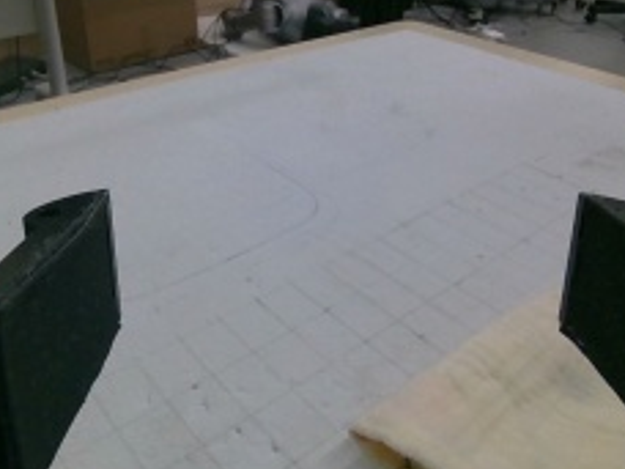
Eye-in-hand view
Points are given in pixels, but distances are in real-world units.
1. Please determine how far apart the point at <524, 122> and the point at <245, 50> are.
88.3 inches.
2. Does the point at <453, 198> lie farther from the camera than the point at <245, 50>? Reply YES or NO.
NO.
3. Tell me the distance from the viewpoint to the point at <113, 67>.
93.4 inches.
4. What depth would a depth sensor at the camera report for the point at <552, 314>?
9.3 inches.
